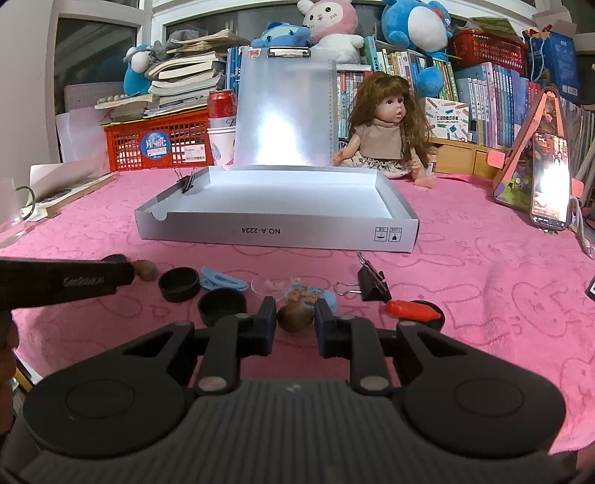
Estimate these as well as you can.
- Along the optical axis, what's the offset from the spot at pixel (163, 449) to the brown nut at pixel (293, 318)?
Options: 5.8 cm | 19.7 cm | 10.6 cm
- 10.6 cm
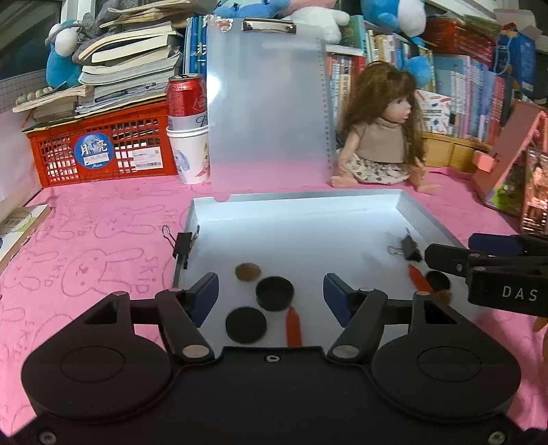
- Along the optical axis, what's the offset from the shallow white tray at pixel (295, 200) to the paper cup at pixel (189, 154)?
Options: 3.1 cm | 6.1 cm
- 6.1 cm
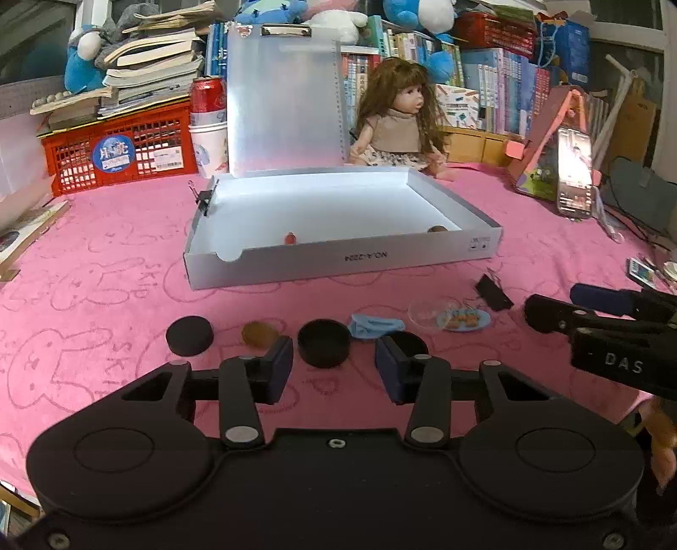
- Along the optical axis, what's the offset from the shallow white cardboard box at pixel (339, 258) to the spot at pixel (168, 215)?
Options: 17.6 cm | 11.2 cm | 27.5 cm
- 11.2 cm
